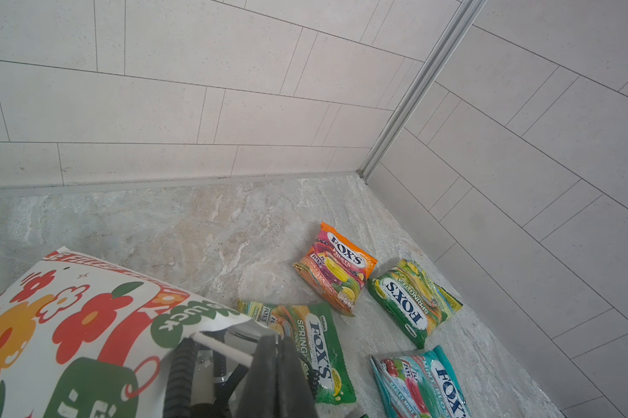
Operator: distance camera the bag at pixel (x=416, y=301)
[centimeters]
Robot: Roughly 57.1 cm.
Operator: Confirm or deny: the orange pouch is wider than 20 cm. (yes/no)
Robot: No.
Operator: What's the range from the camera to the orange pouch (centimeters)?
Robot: Roughly 55.9 cm.
